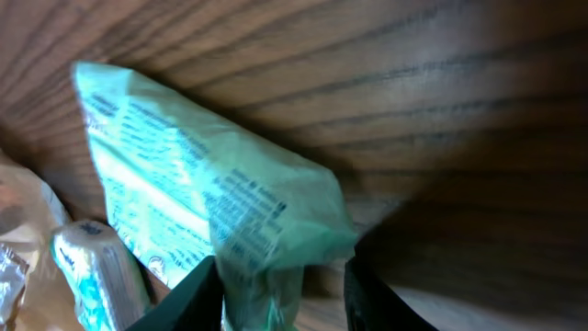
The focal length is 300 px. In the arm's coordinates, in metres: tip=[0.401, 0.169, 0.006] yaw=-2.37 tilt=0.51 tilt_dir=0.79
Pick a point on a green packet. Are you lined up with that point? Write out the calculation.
Green packet: pixel (215, 193)
Spot straight below the gripper: (290, 273)
Error right in the picture ≈ -0.019 m
Error up in the picture ≈ 0.028 m
Picture right, in the arm's axes = (cos(yaw), sin(yaw)) = (cos(-2.37), sin(-2.37)) = (-0.717, -0.697)
Picture up, in the arm's axes = (-sin(yaw), cos(yaw)) = (0.697, -0.717)
Move = error right × picture right + error up × picture up = -0.019 × (-0.717, -0.697) + 0.028 × (0.697, -0.717) = (0.033, -0.007) m
New position = tip + move = (0.401, 0.169) + (0.033, -0.007) = (0.434, 0.162) m
Length of the move = √(0.033² + (-0.007)²) = 0.034 m
Lined up (within 0.02 m)? 0.034 ≥ 0.02, so no
